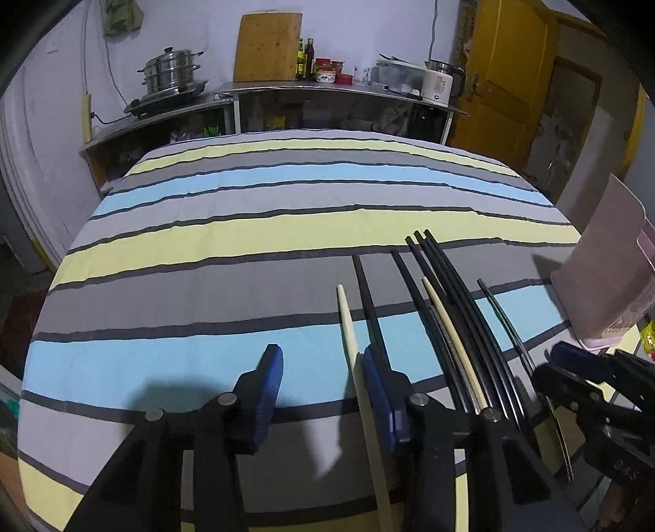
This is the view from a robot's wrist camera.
> What distance separates the striped cloth at (x=205, y=229) from the black chopstick at (x=369, y=295), in cm? Digits only.
13.6
> What is the depth value of the pale chopstick at (x=347, y=323), in cm? Digits only.
14.0
> Say how far the spot at pixel (x=322, y=72) is from the pale chopstick at (x=347, y=323). Measure in cm. Digits only.
138.0
> Checking: how far is the spot at pixel (x=280, y=309) from the spot at pixel (x=351, y=467), in cm? Digits only.
9.3
> What's the straight distance from the spot at pixel (x=211, y=195) over to the spot at pixel (x=188, y=370), in cm? Digits only.
17.1
> For this image, determine the depth of the black chopstick at (x=369, y=295). Measure in cm. Digits only.
15.5
> i need the depth for the striped cloth at (x=205, y=229)
Measure in cm. Digits only.
18.3
> Tell me the distance from the camera to the spot at pixel (x=188, y=370). Measure in cm. Digits only.
11.4
